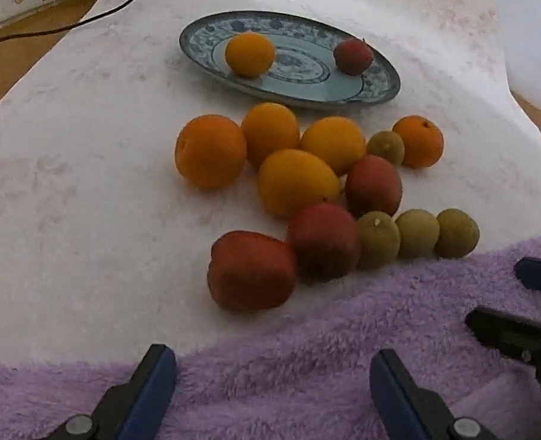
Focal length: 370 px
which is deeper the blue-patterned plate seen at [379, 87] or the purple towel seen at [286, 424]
The blue-patterned plate, by depth.
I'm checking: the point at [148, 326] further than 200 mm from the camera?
no
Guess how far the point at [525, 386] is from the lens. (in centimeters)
Looks like 12.0 cm.
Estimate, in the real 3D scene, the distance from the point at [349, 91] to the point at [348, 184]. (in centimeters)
Somewhere around 12.6 cm.
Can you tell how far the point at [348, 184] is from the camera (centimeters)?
The point at [348, 184] sits about 17.4 cm away.
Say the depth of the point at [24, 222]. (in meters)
It's about 0.147 m away.
